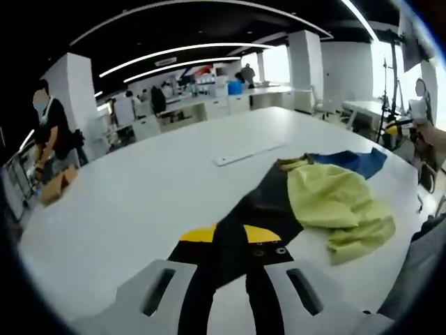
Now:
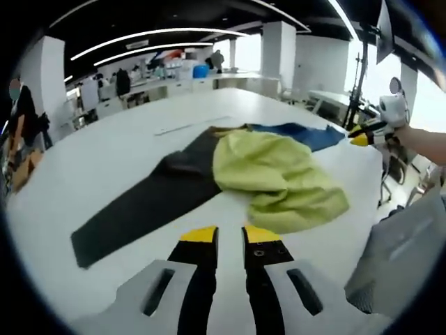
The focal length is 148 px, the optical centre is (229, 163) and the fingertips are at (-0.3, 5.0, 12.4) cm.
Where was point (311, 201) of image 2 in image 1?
[372, 230]
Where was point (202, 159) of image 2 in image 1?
[278, 196]
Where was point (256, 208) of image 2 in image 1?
[333, 243]
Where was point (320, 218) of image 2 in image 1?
[376, 243]
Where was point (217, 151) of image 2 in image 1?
[289, 186]
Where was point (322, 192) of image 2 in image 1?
[379, 221]
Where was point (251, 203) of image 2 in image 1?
[330, 239]
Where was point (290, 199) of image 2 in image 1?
[357, 231]
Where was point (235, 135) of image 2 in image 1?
[303, 169]
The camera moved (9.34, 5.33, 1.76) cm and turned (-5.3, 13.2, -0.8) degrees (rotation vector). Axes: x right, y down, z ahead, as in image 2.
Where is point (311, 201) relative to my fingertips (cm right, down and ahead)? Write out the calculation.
In image 1: (372, 230)
Lens distortion: too large to triangulate
Estimated depth ~ 20.9 cm
Right of the camera ~ 13.5 cm
Down from the camera ~ 6.1 cm
Offset = (right, down, depth) - fingertips = (13.5, 6.1, 20.9) - (-0.3, 5.0, 12.4) = (13.8, 1.1, 8.5) cm
Would closing now pinch that exact spot? no
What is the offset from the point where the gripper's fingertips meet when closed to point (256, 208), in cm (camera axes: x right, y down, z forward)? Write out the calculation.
In image 1: (333, 243)
Lens distortion: too large to triangulate
Estimated depth ~ 21.1 cm
Right of the camera ~ 4.0 cm
Down from the camera ~ 6.6 cm
Offset = (right, down, depth) - fingertips = (4.0, 6.6, 21.1) - (-0.3, 5.0, 12.4) = (4.3, 1.6, 8.7) cm
Would closing now pinch that exact spot? no
